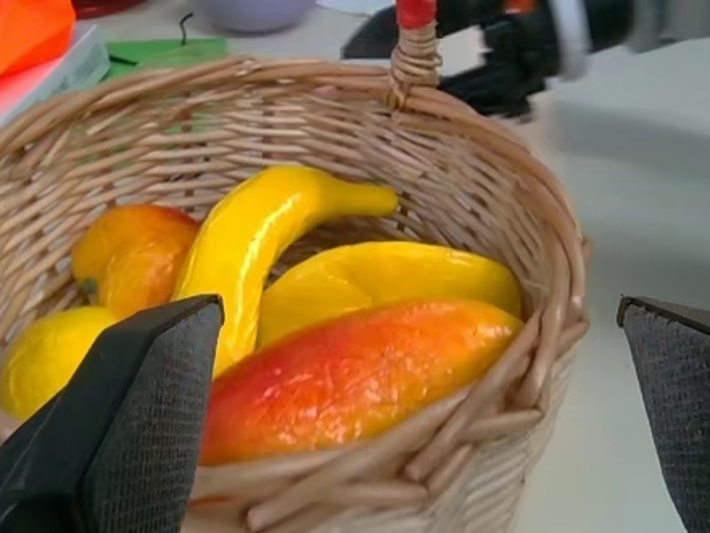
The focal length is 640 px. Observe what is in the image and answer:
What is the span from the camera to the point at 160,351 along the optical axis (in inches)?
3.09

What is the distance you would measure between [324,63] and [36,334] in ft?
0.470

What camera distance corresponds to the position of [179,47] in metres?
0.476

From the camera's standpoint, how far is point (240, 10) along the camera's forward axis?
531 mm

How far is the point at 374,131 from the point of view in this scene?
25.5 cm

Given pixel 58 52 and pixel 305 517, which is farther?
pixel 58 52

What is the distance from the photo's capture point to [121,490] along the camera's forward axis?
0.066 meters

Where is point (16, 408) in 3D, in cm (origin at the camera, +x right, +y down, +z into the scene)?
(-9.6, 4.0, 18.0)

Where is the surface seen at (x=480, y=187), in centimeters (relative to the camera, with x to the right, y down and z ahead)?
(4.7, -3.0, 23.8)

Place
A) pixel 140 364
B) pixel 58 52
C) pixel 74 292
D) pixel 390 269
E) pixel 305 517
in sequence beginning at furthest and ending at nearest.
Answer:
pixel 58 52 → pixel 74 292 → pixel 390 269 → pixel 305 517 → pixel 140 364

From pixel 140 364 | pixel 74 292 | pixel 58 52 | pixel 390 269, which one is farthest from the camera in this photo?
pixel 58 52

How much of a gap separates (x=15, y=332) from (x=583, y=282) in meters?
0.196

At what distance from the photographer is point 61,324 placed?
7.89 inches

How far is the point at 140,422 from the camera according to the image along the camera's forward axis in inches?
2.82

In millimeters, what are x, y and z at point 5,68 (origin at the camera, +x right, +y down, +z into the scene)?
(-216, -123, 394)

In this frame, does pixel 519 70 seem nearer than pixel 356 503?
No

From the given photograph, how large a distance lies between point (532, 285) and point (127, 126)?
16.1 cm

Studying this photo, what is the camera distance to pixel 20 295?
228 mm

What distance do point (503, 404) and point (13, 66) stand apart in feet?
1.283

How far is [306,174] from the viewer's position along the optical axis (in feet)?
0.809

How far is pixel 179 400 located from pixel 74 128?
17.6 centimetres

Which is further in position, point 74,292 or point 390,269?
point 74,292

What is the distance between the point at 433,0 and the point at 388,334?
124 millimetres
